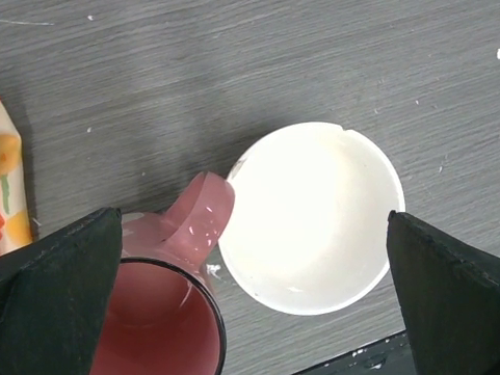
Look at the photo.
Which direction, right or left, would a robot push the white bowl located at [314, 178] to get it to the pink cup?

left

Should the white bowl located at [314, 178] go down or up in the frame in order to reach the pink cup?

down

